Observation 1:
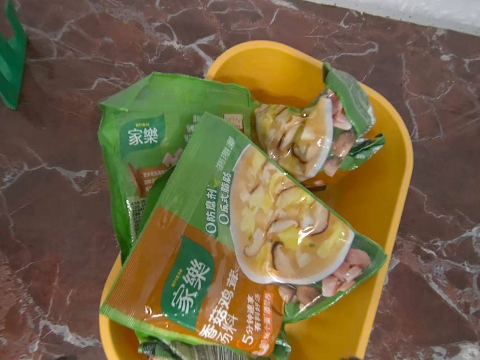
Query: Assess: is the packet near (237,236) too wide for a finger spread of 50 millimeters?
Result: Yes
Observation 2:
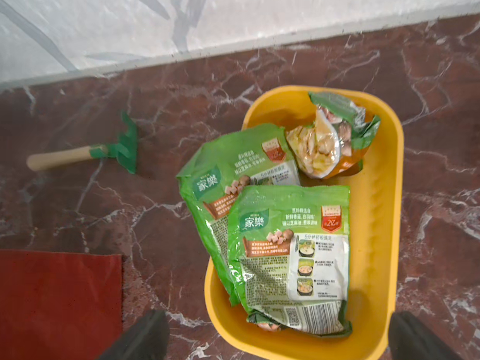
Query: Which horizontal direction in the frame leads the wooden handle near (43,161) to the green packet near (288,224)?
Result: Right
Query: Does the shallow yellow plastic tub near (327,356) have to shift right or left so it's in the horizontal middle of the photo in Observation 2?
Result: Left
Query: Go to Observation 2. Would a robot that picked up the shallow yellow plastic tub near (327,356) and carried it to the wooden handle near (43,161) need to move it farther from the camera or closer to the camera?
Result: Farther
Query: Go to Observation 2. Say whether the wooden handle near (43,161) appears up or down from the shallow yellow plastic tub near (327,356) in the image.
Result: Up
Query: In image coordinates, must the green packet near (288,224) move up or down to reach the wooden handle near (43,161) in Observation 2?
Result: Up
